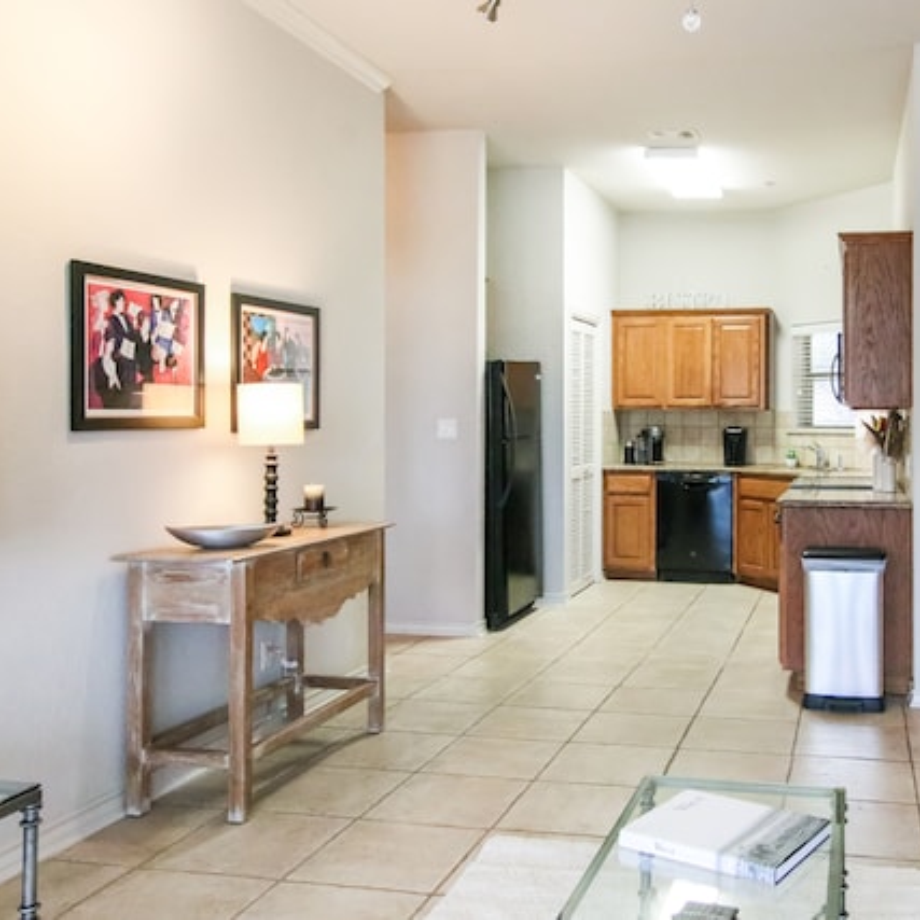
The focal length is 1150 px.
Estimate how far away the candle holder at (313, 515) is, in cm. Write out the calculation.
Edge pixels: (293, 509), (334, 510)
Physical size: about 15.1 cm
Apparent size = sqrt((334 - 293)^2 + (510 - 509)^2) = 41 px
Depth = focal length * physical size / apparent size = 1150 * 15.1 / 41 = 423.5 cm
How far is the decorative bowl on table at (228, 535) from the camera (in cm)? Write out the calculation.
Edge pixels: (165, 530), (277, 527)
Physical size: about 35.3 cm
Apparent size = sqrt((277 - 165)^2 + (530 - 527)^2) = 112 px
Depth = focal length * physical size / apparent size = 1150 * 35.3 / 112 = 362.5 cm
